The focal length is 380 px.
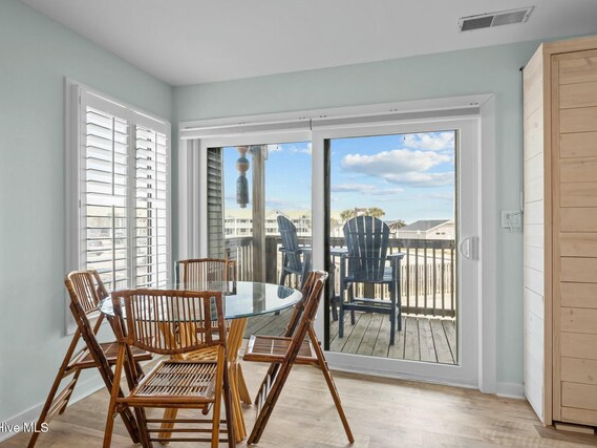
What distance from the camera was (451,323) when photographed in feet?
9.76

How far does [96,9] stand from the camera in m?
2.25

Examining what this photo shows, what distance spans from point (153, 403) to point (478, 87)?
283 cm

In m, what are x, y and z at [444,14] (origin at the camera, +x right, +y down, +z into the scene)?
(0.88, -1.27, 2.34)

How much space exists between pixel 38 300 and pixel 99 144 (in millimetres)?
1111

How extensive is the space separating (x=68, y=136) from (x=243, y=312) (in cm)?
170

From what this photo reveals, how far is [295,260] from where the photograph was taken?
335 cm

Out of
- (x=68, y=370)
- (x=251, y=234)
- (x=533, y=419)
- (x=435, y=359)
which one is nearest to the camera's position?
(x=68, y=370)

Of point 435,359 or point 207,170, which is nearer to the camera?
point 435,359

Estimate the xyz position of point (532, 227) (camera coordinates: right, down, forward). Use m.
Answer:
(1.49, 0.02, 2.48)

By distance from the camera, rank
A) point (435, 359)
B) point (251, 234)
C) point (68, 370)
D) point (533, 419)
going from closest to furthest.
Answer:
point (68, 370)
point (533, 419)
point (435, 359)
point (251, 234)

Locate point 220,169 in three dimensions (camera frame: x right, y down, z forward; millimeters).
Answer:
(-738, -517, 3593)

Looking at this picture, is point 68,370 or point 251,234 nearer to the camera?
point 68,370

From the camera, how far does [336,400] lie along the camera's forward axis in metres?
2.11

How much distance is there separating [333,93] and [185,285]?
1.89 m

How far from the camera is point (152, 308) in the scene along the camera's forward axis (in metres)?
1.62

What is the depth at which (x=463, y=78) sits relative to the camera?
9.23 ft

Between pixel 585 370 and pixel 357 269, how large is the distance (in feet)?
5.11

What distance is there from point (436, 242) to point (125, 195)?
2425 millimetres

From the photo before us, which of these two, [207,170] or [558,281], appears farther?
[207,170]

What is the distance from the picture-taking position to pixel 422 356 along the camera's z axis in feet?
9.80

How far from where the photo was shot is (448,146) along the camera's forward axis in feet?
9.66

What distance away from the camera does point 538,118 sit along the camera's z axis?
2342 millimetres
